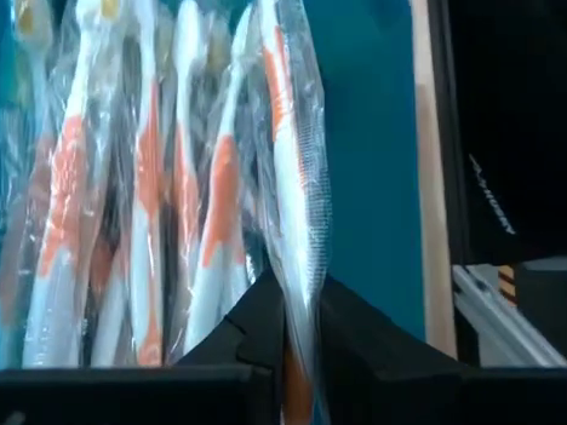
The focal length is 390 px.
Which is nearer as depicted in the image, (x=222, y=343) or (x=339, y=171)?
(x=222, y=343)

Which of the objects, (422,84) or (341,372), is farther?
(422,84)

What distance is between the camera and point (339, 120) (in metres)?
0.201

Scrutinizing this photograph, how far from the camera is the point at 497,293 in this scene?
25.8cm

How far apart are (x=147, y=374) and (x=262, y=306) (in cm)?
4.7

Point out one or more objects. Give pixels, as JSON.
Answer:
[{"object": "wrapped toothbrush", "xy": [286, 154]}]

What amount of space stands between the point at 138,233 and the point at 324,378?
3.99 inches

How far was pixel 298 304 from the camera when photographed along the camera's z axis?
92 millimetres

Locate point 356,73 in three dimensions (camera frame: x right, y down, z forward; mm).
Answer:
(37, -71, 203)

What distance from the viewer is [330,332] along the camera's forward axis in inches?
3.13

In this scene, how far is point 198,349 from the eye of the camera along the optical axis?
63mm

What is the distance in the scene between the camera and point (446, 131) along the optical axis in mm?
297

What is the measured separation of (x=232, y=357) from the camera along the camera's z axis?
60mm

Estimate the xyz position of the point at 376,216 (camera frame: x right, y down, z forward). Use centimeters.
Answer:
(4.4, 0.2, 19.0)

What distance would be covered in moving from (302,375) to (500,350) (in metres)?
0.192

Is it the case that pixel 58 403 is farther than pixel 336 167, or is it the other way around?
pixel 336 167

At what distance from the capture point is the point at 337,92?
20.2 centimetres
